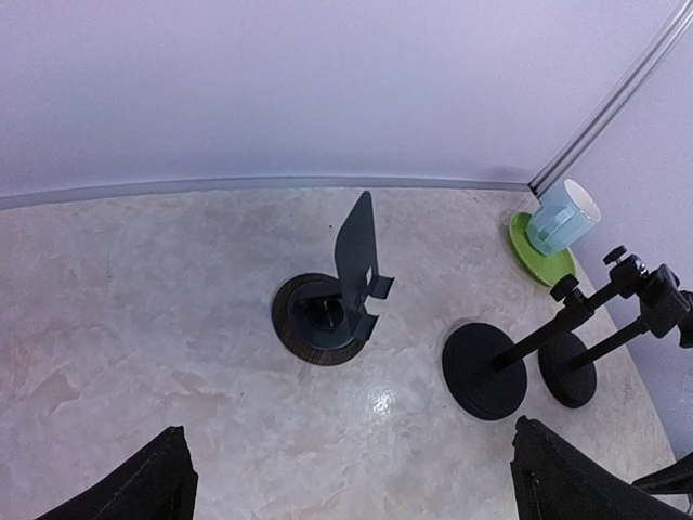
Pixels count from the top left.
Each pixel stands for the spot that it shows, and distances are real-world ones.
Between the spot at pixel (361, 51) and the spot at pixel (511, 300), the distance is 36 cm.
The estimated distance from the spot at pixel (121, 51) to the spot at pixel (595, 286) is 82 cm.
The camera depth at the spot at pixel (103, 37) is 23 cm.
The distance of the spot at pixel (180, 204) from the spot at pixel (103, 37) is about 19 cm.
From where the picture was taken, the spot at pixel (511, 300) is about 48 cm away.
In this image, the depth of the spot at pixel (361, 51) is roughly 35 cm.
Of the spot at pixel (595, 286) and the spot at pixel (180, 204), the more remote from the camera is the spot at pixel (595, 286).
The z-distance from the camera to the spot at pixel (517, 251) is 53 cm.
